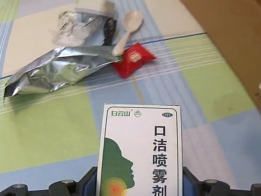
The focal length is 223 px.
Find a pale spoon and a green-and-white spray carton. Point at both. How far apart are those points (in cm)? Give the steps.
Pale spoon: at (128, 30), depth ≈ 37.4 cm
Green-and-white spray carton: at (141, 163), depth ≈ 13.8 cm
Difference in the image plane ≈ 18.4 cm
Depth difference = 37.4 - 13.8 = 23.6 cm
Straight-line distance = √(difference in the image plane² + depth difference²) = √(18.4² + 23.6²) = 29.9 cm
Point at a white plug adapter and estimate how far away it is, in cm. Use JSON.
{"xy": [94, 6], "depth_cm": 34.7}
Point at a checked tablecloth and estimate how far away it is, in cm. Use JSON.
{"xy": [48, 136], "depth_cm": 28.1}
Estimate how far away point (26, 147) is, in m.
0.271
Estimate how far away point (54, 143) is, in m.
0.276
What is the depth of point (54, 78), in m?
0.303
